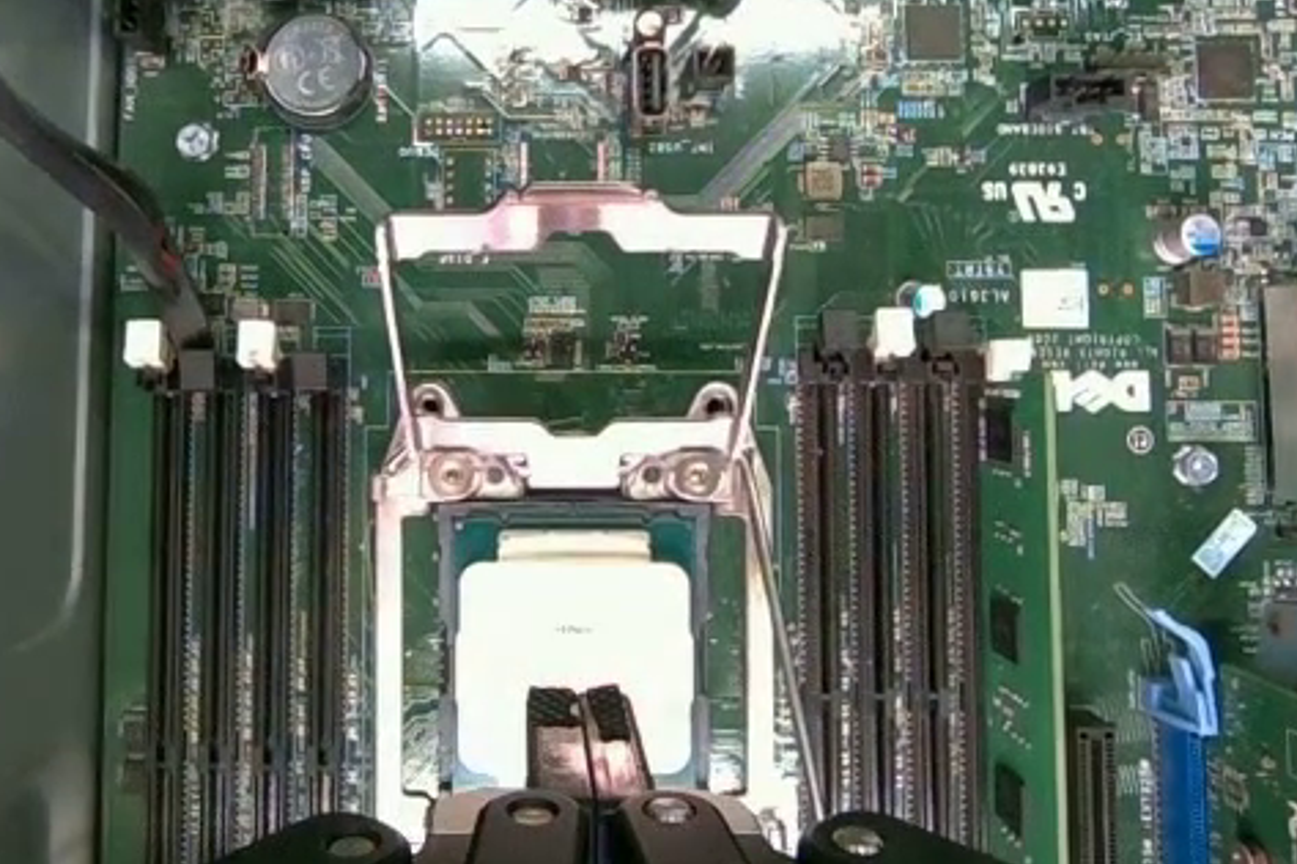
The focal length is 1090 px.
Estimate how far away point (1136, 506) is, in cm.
20.8
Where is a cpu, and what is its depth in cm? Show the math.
Pixel: (574, 626)
Edges: (453, 660), (695, 655)
Span in the image = √((695 − 453)² + (660 − 655)²) = 242 px
Physical span ≈ 4.4 cm
Distance = focal length × physical span ÷ span in the image = 1090 × 4.4 ÷ 242 = 19.8 cm
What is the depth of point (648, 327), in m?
0.211
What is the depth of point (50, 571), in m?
0.193
